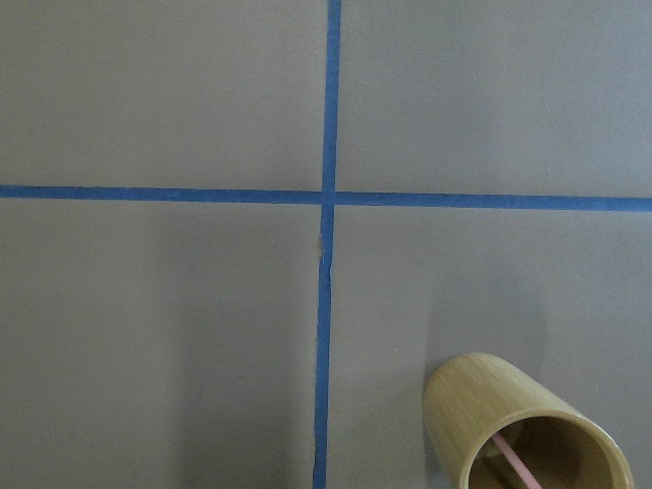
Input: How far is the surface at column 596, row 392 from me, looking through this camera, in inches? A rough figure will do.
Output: 14
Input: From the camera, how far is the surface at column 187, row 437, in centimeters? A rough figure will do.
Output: 36
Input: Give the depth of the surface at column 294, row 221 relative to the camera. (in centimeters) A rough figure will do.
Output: 36
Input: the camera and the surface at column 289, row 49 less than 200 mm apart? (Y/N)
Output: N
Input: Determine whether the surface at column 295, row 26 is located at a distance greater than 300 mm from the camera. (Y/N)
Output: Y
